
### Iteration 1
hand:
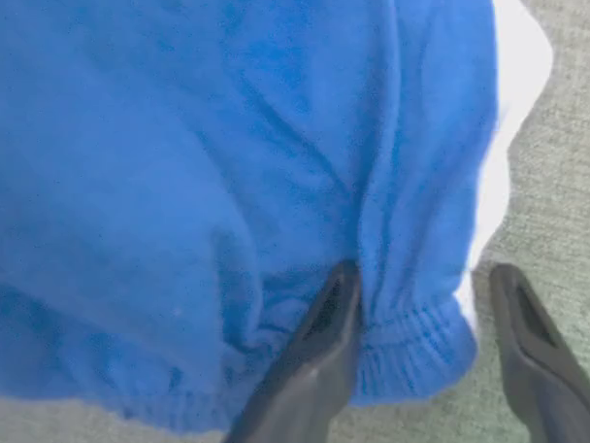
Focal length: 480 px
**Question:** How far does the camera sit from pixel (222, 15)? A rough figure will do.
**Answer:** 13 cm

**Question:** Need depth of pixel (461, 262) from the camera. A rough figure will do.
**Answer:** 9 cm

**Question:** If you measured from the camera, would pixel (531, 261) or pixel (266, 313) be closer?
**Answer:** Pixel (531, 261)


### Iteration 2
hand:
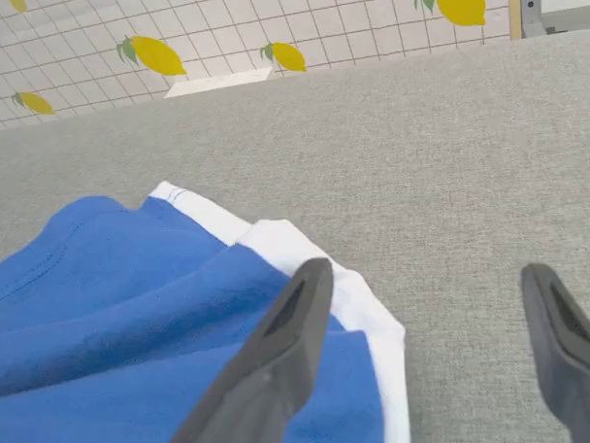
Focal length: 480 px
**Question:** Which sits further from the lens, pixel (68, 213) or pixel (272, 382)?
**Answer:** Pixel (68, 213)


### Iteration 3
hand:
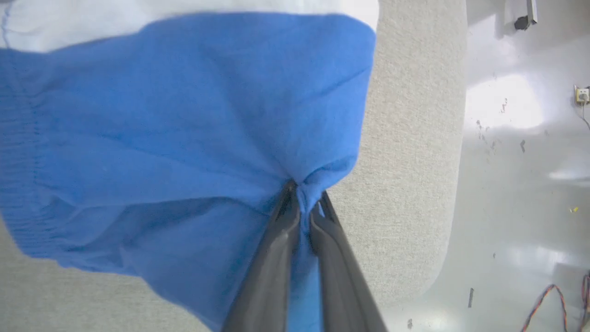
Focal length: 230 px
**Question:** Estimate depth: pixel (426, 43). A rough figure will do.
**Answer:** 23 cm

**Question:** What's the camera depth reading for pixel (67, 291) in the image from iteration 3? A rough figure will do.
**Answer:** 12 cm

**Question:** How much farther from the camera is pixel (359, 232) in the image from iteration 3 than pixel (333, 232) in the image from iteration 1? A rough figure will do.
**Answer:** 9 cm

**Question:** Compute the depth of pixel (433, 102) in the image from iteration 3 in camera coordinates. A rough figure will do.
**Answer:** 23 cm

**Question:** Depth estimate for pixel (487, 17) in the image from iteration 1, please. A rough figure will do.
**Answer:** 9 cm

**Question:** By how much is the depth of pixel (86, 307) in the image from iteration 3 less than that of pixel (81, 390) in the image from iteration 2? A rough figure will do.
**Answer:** 7 cm

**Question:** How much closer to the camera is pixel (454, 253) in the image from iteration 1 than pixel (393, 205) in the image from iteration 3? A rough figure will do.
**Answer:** 13 cm

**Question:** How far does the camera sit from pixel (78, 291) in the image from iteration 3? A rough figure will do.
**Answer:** 13 cm

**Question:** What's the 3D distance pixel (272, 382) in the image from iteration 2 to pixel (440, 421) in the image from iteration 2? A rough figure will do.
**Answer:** 11 cm

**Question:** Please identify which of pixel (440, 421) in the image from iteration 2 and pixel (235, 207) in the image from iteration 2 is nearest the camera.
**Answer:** Pixel (440, 421) in the image from iteration 2

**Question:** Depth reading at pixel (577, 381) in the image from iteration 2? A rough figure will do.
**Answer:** 7 cm

